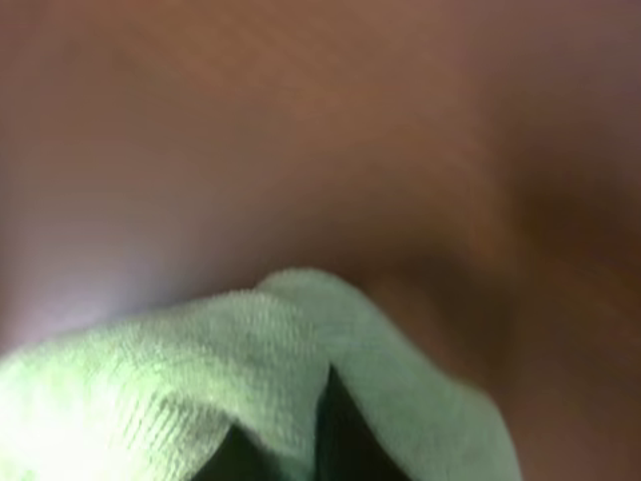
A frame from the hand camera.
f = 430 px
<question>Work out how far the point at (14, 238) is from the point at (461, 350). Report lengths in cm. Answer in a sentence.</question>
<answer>The distance from the point at (14, 238) to the point at (461, 350) is 25.7 centimetres.</answer>
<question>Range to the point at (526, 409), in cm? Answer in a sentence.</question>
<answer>By my estimate, the point at (526, 409) is 24.0 centimetres from the camera.</answer>
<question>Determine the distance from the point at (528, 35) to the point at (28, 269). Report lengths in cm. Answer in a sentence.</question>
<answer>The distance separating the point at (528, 35) and the point at (28, 269) is roughly 32.5 centimetres.</answer>
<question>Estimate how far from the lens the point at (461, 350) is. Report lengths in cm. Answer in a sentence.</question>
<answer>The image puts the point at (461, 350) at a depth of 24.2 centimetres.</answer>
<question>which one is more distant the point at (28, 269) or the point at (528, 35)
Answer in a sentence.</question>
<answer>Comparing the point at (28, 269) with the point at (528, 35), the object at greater depth is the point at (528, 35).</answer>
